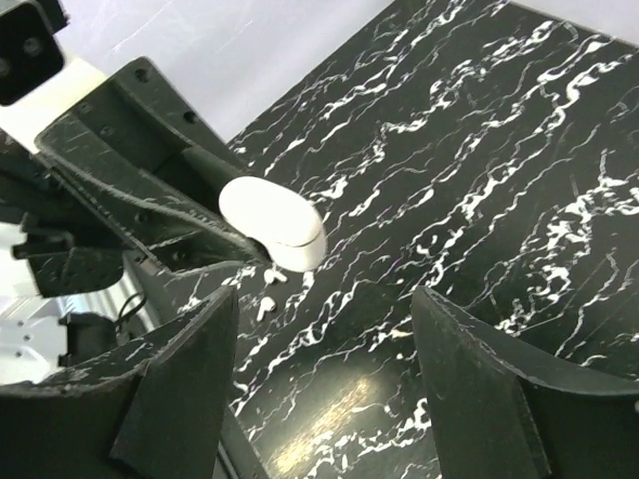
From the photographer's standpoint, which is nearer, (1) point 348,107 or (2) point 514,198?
(2) point 514,198

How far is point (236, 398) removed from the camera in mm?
523

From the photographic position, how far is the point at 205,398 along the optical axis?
108mm

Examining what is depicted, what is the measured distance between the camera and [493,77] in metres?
0.605

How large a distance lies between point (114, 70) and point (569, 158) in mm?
629

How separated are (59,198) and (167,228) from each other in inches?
4.47

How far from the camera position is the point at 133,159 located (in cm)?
23.3

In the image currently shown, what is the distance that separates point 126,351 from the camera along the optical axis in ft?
0.292

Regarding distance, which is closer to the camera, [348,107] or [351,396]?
[351,396]

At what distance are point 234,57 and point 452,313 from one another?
69.6cm

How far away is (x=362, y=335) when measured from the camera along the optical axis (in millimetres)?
503

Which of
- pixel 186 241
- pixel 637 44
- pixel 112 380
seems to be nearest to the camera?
pixel 112 380

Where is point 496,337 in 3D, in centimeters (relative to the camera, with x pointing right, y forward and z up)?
(3.9, 9.3, -2.2)

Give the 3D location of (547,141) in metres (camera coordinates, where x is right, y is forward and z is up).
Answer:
(0.290, 0.530, 0.125)

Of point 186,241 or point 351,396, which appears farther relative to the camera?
point 351,396

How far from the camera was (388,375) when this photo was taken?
0.472m

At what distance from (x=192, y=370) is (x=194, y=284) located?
55.3 centimetres

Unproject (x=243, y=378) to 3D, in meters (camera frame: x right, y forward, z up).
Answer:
(-0.096, 0.533, -0.175)

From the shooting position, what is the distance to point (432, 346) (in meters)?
0.116

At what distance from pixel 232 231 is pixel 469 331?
129mm

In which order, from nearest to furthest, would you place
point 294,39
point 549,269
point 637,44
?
point 549,269 → point 637,44 → point 294,39

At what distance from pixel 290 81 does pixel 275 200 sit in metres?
0.630

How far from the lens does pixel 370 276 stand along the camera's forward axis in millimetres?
533
